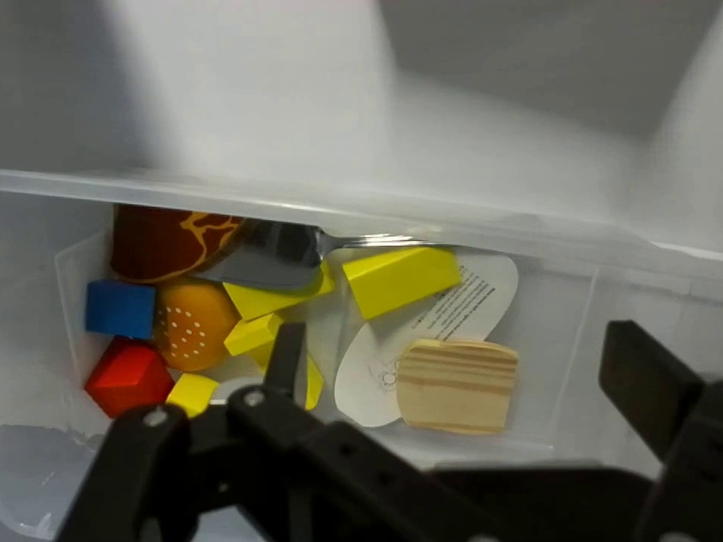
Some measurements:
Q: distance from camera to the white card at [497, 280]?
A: 30.8cm
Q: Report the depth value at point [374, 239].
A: 29.3cm
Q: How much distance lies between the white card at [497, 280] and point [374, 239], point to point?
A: 7.3cm
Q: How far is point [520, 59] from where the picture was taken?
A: 27.4cm
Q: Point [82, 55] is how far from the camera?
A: 29.4cm
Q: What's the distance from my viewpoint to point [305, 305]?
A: 32.7cm
